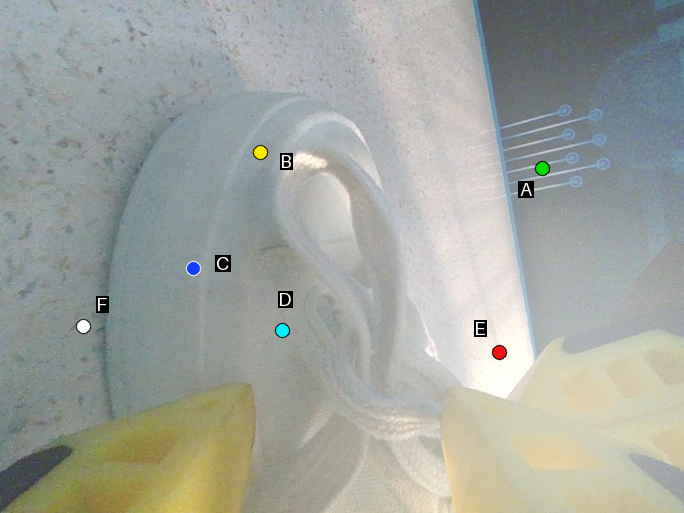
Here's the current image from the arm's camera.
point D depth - 10.1 cm.
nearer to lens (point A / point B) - Point B.
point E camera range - 46.2 cm.
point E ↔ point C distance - 43.5 cm.
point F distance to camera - 10.5 cm.
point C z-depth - 9.6 cm.
